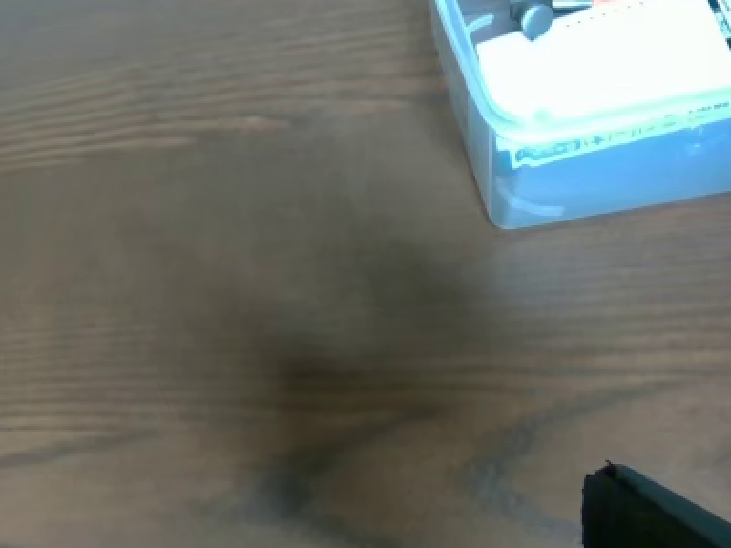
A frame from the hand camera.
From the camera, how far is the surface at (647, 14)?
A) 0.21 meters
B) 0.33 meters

B

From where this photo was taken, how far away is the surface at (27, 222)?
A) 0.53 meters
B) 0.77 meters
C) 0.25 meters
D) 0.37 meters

D

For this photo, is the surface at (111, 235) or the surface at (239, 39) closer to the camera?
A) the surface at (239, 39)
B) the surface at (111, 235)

B

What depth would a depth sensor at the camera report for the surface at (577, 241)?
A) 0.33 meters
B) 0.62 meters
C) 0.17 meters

A

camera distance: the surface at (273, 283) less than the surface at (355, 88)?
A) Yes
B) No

A

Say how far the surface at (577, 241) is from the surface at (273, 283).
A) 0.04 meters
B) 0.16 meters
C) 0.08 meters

B

